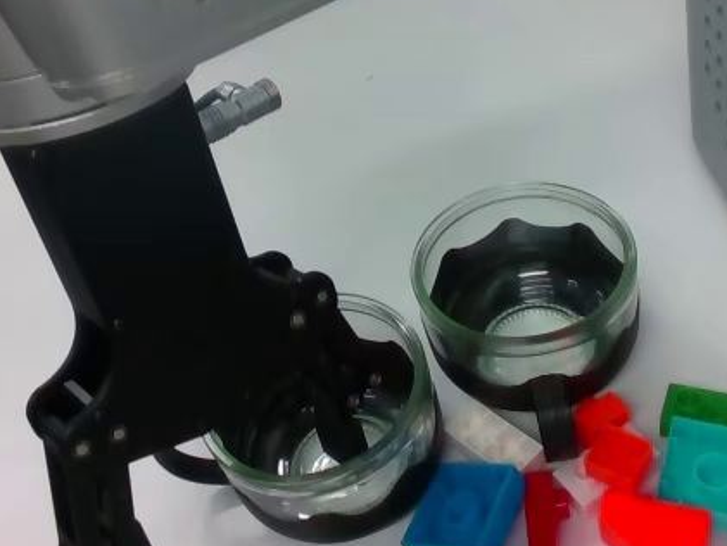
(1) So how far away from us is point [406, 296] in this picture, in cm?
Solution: Somewhere near 42.1cm.
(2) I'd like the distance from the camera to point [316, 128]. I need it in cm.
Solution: Its depth is about 50.7cm.
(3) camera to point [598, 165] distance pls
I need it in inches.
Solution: That's 17.5in.
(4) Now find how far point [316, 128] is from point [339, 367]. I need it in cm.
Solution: They're about 21.4cm apart.
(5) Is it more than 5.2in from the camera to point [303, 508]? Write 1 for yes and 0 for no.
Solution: 1
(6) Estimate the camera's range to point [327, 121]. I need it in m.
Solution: Depth: 0.510m.
